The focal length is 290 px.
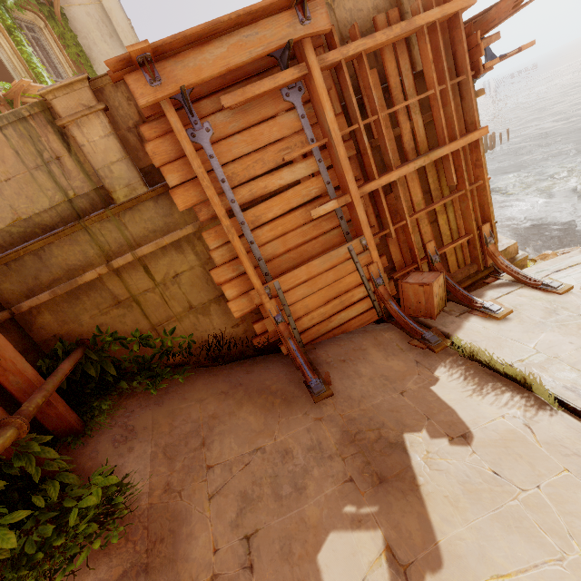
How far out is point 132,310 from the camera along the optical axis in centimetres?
459

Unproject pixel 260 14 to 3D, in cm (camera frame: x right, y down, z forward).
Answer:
(-37, -336, 353)

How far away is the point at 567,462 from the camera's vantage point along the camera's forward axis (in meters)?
2.49

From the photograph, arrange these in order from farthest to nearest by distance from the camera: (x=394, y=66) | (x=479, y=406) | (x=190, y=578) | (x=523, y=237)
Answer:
(x=523, y=237)
(x=394, y=66)
(x=479, y=406)
(x=190, y=578)

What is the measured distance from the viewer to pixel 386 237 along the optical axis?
17.6ft

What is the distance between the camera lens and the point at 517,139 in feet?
102

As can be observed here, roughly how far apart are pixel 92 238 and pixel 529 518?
566 centimetres

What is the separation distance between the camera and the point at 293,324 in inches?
194

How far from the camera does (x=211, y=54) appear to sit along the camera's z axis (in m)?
3.51

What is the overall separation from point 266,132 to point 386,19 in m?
2.50

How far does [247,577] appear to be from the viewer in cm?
241

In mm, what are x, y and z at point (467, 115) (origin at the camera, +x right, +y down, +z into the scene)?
(3072, -3041, 5055)

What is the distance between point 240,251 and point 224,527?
325cm

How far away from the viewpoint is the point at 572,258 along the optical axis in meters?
5.77

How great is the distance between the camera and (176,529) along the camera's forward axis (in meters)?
2.87

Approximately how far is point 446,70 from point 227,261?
4594mm

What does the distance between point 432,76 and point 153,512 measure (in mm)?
6943

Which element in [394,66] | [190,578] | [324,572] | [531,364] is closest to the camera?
[324,572]

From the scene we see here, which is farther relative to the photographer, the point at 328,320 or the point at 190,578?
the point at 328,320

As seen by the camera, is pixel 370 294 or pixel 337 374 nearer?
pixel 337 374

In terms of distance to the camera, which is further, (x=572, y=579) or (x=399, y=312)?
(x=399, y=312)

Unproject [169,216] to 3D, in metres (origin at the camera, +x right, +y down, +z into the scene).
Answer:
(-1.83, -1.12, 4.38)

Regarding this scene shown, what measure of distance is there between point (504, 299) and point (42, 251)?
7285mm
